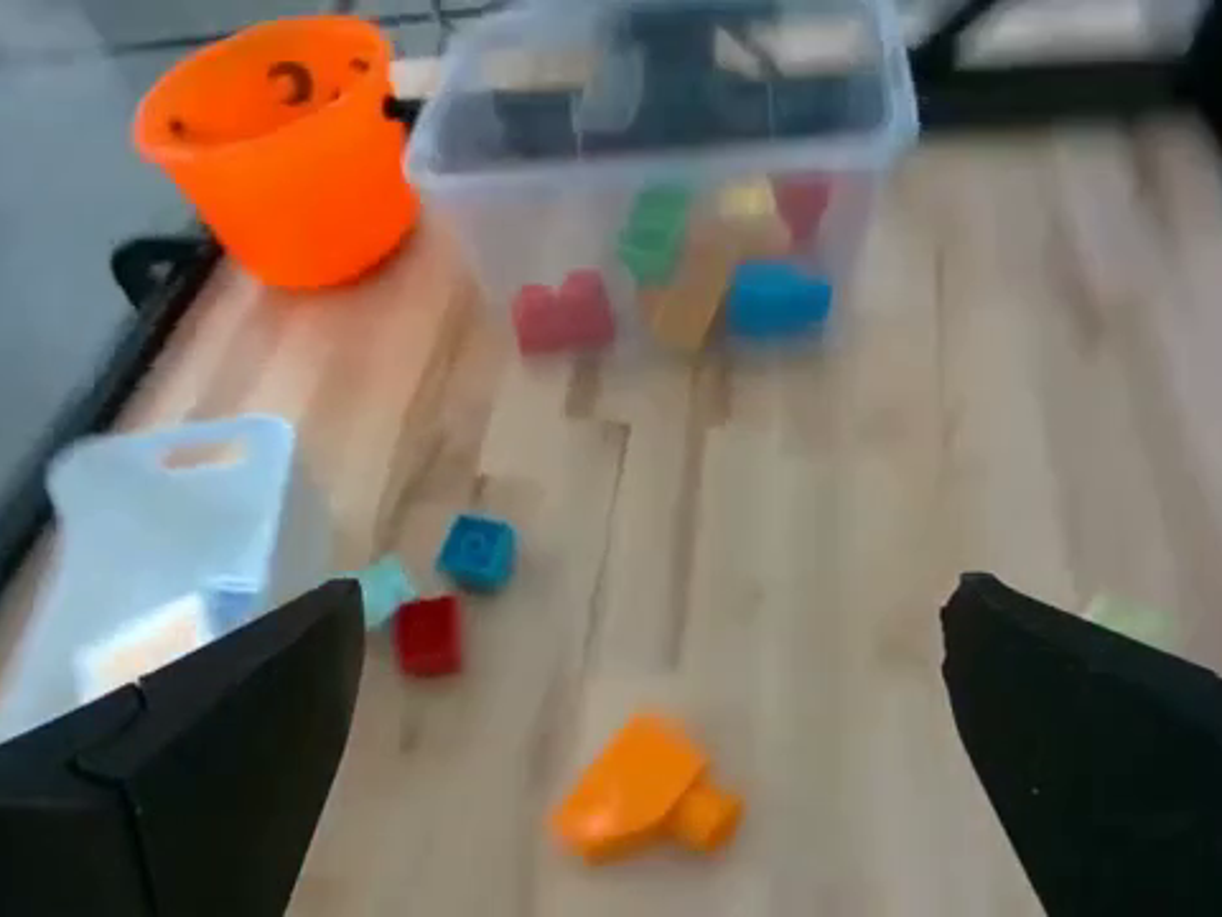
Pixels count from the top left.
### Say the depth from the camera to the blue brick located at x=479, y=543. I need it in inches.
about 17.1 in

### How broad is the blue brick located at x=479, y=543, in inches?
about 1.5 in

